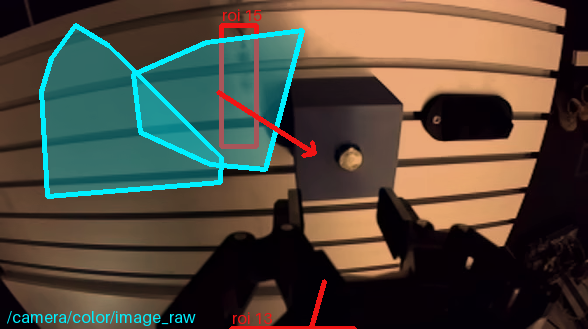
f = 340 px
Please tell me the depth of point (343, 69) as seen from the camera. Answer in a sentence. It's about 269 mm away.
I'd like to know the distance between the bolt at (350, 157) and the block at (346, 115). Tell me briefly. About 31 mm.
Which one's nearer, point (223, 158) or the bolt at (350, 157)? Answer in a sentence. It's the bolt at (350, 157).
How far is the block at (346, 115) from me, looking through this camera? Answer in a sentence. It's 216 mm away.
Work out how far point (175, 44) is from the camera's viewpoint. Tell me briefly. Somewhere near 254 mm.
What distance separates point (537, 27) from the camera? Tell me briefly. Somewhere near 243 mm.
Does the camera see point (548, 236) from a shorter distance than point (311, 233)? No
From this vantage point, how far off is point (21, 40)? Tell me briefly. Around 237 mm.
